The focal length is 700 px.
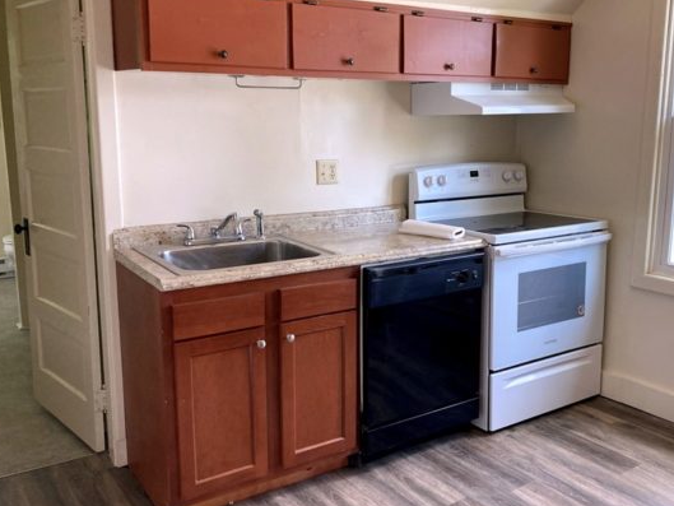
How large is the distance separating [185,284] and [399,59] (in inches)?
53.1

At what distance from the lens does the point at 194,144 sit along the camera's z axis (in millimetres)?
2904

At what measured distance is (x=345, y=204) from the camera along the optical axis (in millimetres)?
3325

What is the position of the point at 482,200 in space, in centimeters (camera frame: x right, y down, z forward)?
(76, -27, 361)

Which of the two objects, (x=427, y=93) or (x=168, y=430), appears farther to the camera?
(x=427, y=93)

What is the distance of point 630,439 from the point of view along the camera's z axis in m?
3.03

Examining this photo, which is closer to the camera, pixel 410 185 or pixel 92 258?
pixel 92 258

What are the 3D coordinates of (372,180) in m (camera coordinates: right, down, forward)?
(0.17, -0.35, 3.39)

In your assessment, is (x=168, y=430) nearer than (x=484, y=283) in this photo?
Yes

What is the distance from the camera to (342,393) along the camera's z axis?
8.96 feet

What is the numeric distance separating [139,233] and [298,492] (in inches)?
46.4

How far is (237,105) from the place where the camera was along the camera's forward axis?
297 centimetres

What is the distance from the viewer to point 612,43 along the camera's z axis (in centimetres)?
323

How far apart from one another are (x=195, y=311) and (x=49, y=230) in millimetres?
1136

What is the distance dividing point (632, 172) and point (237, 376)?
2.06m

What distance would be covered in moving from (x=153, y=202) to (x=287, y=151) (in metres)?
0.62

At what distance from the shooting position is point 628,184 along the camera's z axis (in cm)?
324

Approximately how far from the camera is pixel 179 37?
246 cm

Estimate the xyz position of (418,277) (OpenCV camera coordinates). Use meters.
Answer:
(0.33, 0.10, 2.79)

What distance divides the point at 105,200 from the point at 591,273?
2223mm

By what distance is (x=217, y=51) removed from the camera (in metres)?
2.54
